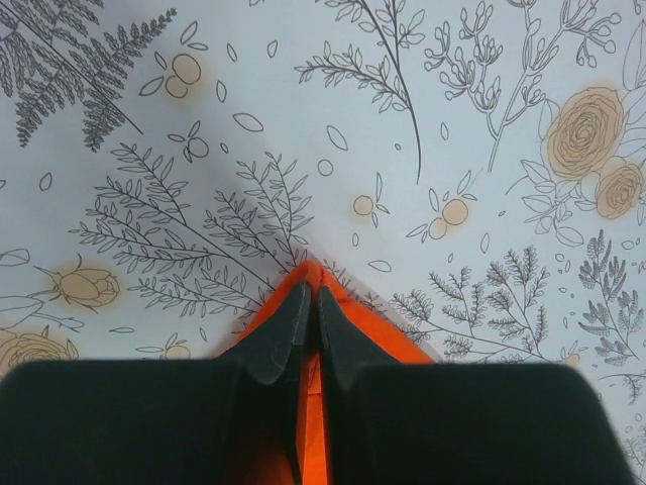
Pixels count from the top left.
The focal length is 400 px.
As seen in the photo, which lies farther from the camera: point (380, 94) or point (113, 55)?
[A] point (380, 94) [B] point (113, 55)
Answer: A
I'd like the distance from the camera to point (553, 247).
[A] 39.9 cm [B] 176.1 cm [C] 83.9 cm [D] 19.0 cm
Answer: D
If I drew a straight line from point (565, 442) to point (214, 72), how long would it be?
[A] 12.8 cm [B] 58.3 cm [C] 21.2 cm [D] 35.2 cm
Answer: A
Between point (553, 247) and point (159, 75), what's the distance?
[A] 60.2 cm [B] 27.4 cm [C] 18.5 cm [D] 40.7 cm
Answer: C
Which of these is closer to the viewer: point (214, 72) or point (337, 332)?
[A] point (214, 72) [B] point (337, 332)
Answer: B
how far away is point (380, 94) from point (337, 332)
[A] 8.8 cm [B] 12.4 cm
Answer: A
Which is further off, point (565, 442) or point (159, 75)?
[A] point (565, 442) [B] point (159, 75)
Answer: B
